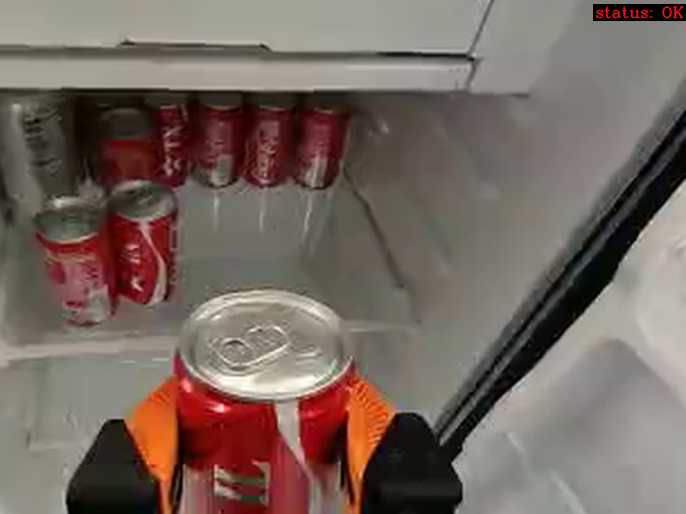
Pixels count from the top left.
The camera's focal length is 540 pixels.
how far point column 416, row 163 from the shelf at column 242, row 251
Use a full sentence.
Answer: Point column 416, row 163 and the shelf at column 242, row 251 are 28.8 centimetres apart.
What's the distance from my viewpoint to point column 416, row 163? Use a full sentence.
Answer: The camera sees point column 416, row 163 at a depth of 53.0 centimetres.
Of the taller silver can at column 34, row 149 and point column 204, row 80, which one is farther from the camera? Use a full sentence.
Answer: Between point column 204, row 80 and the taller silver can at column 34, row 149, the object deeper in the scene is the taller silver can at column 34, row 149.
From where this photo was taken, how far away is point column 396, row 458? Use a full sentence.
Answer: Point column 396, row 458 has a depth from the camera of 13.4 centimetres.
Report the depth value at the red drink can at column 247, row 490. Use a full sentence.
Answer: The depth at the red drink can at column 247, row 490 is 15.0 centimetres.
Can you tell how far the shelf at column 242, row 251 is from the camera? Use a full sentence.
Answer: The distance between the lens and the shelf at column 242, row 251 is 71.9 centimetres.
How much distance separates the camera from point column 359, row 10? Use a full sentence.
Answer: Measured from the camera, point column 359, row 10 is 30.9 centimetres away.
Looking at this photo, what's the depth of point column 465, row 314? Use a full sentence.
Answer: Looking through the camera, point column 465, row 314 is about 46.5 centimetres away.
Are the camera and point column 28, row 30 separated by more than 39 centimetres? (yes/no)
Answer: No.
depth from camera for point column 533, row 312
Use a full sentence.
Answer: Along the camera's viewing axis, point column 533, row 312 is 40.8 centimetres out.
